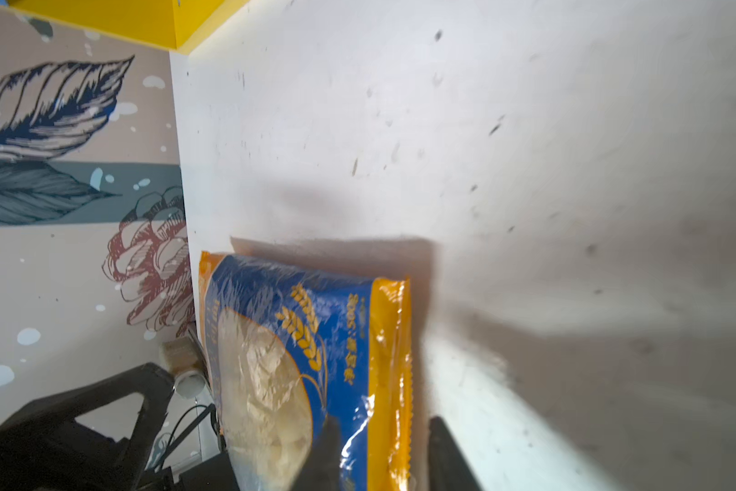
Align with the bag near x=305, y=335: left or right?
left
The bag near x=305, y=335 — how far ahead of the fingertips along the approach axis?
about 0.053 metres
